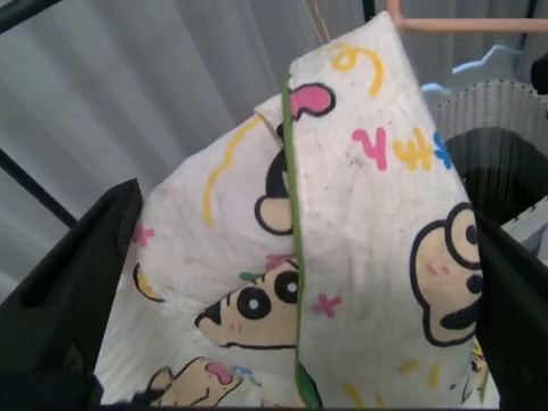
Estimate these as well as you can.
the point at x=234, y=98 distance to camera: 1.34 meters
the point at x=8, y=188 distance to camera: 1.15 meters
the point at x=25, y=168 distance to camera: 1.13 meters
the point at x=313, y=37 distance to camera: 1.32 meters
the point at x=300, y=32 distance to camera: 1.28 meters
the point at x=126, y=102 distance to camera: 1.18 meters
